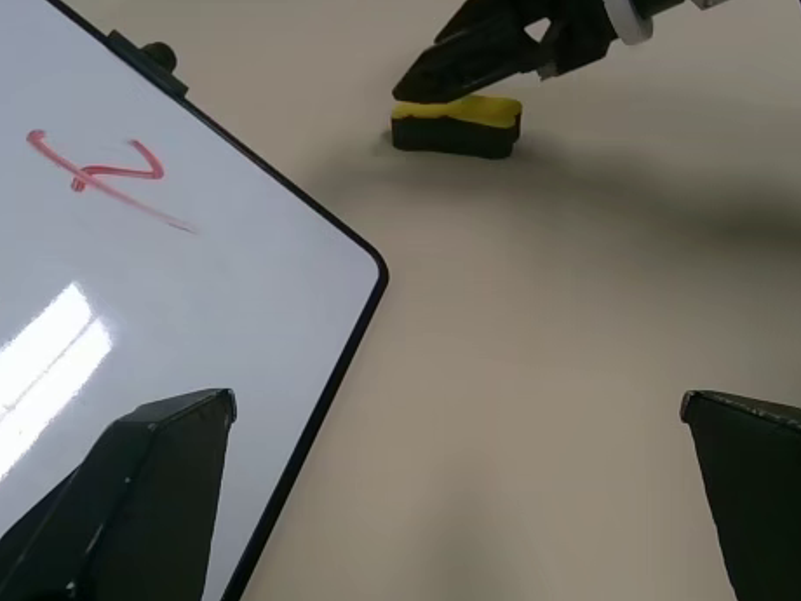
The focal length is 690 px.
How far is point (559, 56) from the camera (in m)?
0.293
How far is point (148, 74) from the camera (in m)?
0.246
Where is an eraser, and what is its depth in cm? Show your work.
Location: (457, 124)
Opposite edges: (392, 127), (519, 127)
Size in pixels = 519 - 392 = 127 px
Real size: about 6.6 cm
Depth = focal length * real size / size in pixels = 690 * 6.6 / 127 = 35.9 cm
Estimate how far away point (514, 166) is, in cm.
34.7
